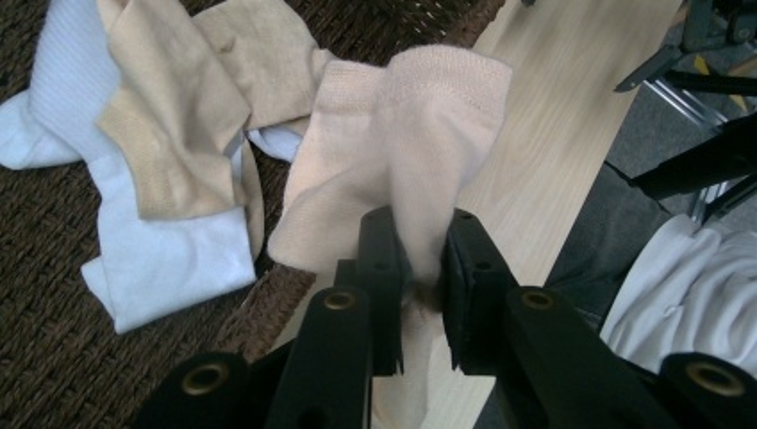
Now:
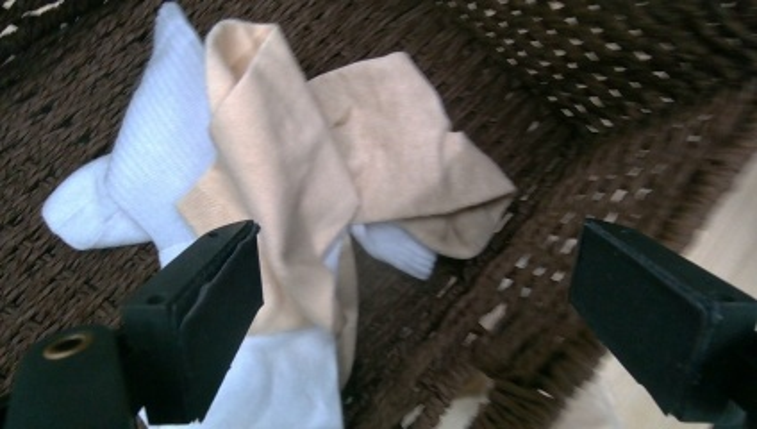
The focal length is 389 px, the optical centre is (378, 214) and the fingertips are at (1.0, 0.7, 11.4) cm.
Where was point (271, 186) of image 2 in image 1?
[166, 90]
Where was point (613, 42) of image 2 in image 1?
out of view
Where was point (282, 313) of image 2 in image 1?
[198, 200]
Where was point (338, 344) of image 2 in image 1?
[249, 223]
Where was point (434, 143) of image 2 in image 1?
[303, 57]
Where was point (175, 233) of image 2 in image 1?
[100, 147]
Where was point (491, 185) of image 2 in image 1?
[354, 87]
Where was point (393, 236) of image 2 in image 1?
[284, 138]
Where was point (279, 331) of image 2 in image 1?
[198, 215]
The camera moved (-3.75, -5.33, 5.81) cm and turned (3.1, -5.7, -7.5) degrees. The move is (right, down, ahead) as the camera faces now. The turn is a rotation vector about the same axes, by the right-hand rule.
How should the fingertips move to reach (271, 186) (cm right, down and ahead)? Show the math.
Same point in image 1: (166, 90)
Lens distortion: small
Without the rotation = (166, 90) rotated by (-3.1, 5.7, 7.5) degrees = (232, 95)
Disparity in y = 95 - 186 = -91 px
Pixels from centre = 95 - 214 = -119 px
Depth = (focal length × move down - pixels from centre × move ahead) / disparity = (389 × (-5.33) - (-119) × 5.81) / (-91) = (-2073.37 - (-691.39)) / (-91) = -1381.98 / (-91) = 15.2 cm
Right of the camera = (x - centre x) × depth / focal length = (271 - 378) × 15.2 / 389 = -4.2 cm
Down from the camera = (y - centre y) × depth / focal length = (186 - 214) × 15.2 / 389 = -1.1 cm
From the fingertips = (right, down, depth) - fingertips = (-4.2, -1.1, 15.2) - (1.0, 0.7, 11.4) = (-5.2, -1.8, 3.8) cm
If I closed now, would that point be between the fingertips? no
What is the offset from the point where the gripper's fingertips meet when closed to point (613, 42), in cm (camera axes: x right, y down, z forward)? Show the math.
Same point in image 1: out of view, so can't triangulate
Depth by eye ≈ 17.1 cm
Right of the camera ≈ 10.4 cm
Down from the camera ≈ -7.7 cm
From the fingertips = (right, down, depth) - fingertips = (10.4, -7.7, 17.1) - (1.0, 0.7, 11.4) = (9.4, -8.4, 5.7) cm
If I closed now, would that point be between the fingertips? no
